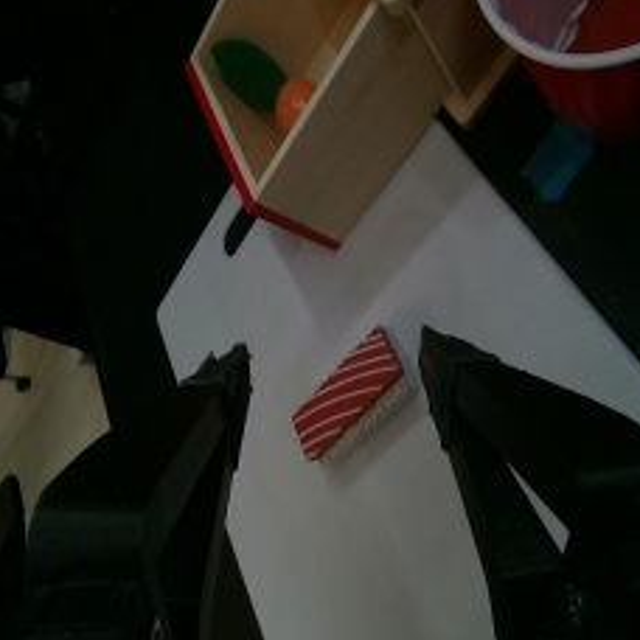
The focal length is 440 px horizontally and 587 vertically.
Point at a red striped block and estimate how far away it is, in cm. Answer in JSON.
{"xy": [369, 383], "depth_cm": 25.4}
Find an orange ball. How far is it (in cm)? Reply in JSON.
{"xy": [296, 94], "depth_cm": 29.6}
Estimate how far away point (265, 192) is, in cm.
24.2
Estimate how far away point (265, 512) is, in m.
0.315
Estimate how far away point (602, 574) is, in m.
0.069
